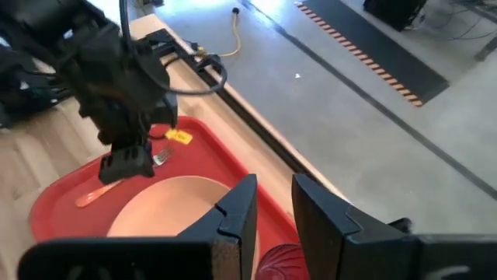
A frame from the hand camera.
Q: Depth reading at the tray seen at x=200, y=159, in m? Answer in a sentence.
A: The camera depth at the tray is 0.540 metres.
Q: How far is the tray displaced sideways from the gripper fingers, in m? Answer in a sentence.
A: For the fingers to line up with the tray, the hand should shift 0.123 metres left.
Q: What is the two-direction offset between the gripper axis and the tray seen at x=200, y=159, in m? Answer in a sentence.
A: In gripper coordinates, pointing the fingers straight at the tray seen at x=200, y=159 calls for a shift of 0.123 metres left and 0.172 metres down.
